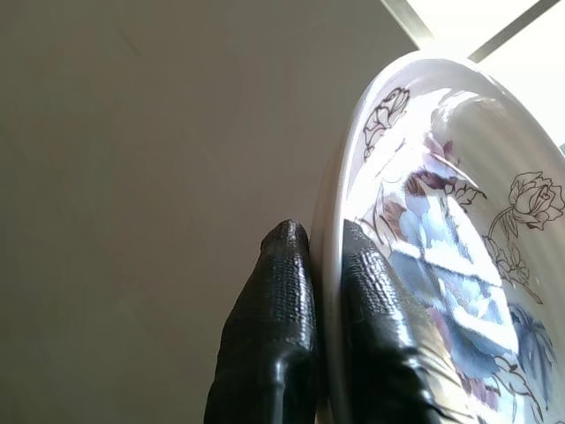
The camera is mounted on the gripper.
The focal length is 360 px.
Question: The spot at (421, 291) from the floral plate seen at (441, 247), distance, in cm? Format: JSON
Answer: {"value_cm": 3.2}

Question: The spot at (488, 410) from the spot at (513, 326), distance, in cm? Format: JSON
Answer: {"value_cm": 5.0}

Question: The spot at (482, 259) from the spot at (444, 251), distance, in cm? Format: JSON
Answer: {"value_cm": 3.2}

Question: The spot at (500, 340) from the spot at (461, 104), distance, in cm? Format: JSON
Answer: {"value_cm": 10.6}

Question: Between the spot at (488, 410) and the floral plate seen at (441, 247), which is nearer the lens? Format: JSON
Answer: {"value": "spot at (488, 410)"}

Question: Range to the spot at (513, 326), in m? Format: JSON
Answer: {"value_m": 0.166}

